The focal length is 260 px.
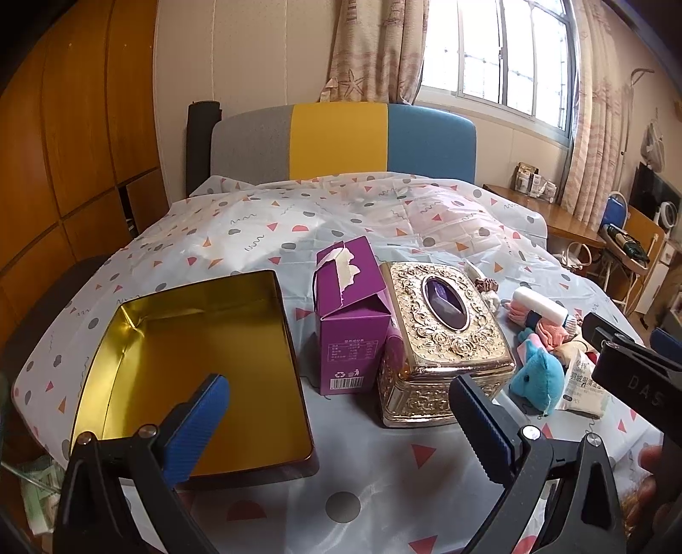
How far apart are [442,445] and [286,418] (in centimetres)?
16.6

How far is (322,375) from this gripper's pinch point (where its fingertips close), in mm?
129

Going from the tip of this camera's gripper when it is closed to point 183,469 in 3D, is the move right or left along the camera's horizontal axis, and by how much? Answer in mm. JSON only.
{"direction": "left", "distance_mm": 50}

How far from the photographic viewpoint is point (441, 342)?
20.7 centimetres

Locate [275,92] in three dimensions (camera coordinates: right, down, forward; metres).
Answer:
(-0.301, -0.984, 0.947)

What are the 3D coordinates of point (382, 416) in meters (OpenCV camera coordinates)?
(0.045, 0.119, 0.241)

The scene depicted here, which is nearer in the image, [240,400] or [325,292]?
[325,292]

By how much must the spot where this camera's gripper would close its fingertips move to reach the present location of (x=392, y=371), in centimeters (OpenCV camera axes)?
(4.7, 2.9, 8.4)

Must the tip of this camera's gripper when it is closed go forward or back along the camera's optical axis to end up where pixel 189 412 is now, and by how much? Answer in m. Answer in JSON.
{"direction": "back", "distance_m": 0.056}

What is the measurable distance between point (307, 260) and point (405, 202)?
0.389 m

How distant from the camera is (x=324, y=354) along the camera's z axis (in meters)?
0.230

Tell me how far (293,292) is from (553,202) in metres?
1.566

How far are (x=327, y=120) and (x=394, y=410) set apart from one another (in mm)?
1016

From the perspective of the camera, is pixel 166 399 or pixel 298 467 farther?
pixel 166 399

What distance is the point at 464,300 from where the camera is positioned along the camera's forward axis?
25.2 centimetres

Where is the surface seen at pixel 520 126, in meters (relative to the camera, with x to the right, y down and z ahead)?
(0.999, -0.939, 0.938)

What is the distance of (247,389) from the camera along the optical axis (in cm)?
27.7

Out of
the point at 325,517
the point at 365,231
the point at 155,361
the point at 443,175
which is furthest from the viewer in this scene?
the point at 443,175

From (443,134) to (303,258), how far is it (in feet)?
2.692

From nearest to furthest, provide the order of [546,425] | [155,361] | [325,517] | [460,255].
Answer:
[325,517]
[546,425]
[155,361]
[460,255]

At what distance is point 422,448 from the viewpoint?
22.5 centimetres

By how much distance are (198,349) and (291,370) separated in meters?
0.138

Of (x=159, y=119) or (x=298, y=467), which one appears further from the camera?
(x=159, y=119)

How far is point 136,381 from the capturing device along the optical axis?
265mm

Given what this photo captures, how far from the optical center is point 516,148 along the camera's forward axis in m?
1.009

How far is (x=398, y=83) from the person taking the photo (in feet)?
2.667

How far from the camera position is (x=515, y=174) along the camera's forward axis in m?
1.099
